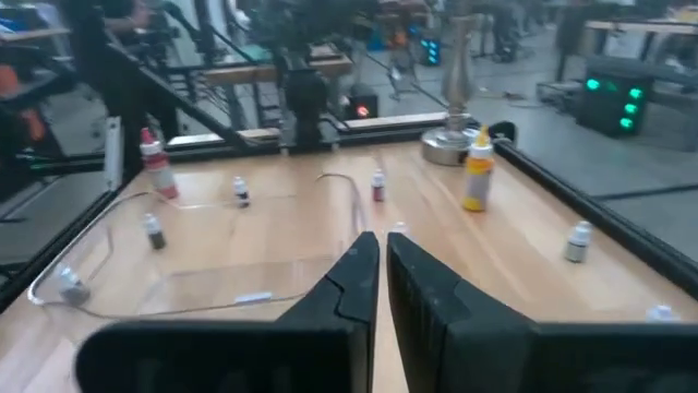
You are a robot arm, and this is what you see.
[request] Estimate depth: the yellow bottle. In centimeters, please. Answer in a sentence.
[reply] By my estimate, the yellow bottle is 46.7 cm from the camera.
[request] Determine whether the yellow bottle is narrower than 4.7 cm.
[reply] Yep.
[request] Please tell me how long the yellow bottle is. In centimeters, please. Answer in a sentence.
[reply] At full length, the yellow bottle measures close to 11.6 cm.
